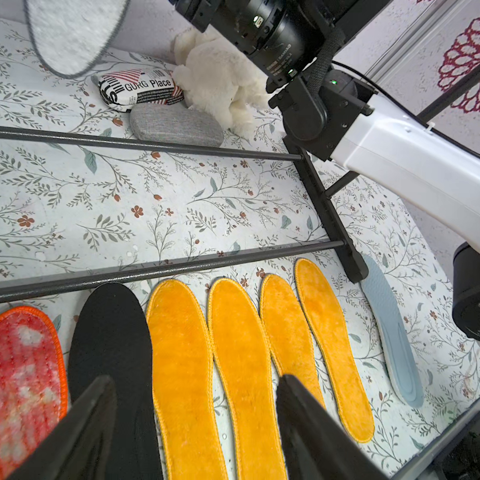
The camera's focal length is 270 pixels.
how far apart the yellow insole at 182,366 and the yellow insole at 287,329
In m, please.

0.157 metres

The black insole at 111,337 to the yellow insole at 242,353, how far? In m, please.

0.151 metres

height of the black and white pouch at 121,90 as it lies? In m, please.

0.030 metres

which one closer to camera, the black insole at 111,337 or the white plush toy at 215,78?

The black insole

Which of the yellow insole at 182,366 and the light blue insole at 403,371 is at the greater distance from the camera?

The light blue insole

